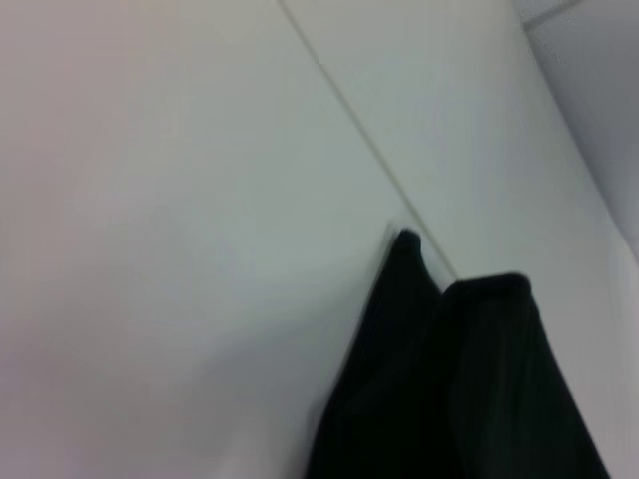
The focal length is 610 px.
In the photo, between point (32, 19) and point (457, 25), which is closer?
point (32, 19)

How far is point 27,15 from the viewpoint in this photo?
0.576ft

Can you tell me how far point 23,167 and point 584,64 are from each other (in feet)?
2.739

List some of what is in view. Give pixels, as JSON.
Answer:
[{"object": "shirt", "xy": [449, 389]}]

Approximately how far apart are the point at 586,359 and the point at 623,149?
458mm

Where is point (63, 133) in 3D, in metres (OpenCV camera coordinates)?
(-0.070, -0.031, 0.172)

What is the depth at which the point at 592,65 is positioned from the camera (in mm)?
829

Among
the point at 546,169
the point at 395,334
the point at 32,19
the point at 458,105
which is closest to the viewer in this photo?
the point at 32,19

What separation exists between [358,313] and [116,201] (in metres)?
0.128

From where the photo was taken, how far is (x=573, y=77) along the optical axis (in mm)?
844

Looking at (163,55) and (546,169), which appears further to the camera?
(546,169)

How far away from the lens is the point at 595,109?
86.1 centimetres

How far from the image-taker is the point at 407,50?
43.5cm

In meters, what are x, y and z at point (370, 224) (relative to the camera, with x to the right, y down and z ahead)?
(0.029, -0.010, 0.307)

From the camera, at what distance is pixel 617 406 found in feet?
1.922

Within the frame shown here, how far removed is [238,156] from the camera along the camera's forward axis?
0.234m

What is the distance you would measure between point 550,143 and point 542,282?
0.949 ft

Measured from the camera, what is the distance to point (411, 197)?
35.8cm
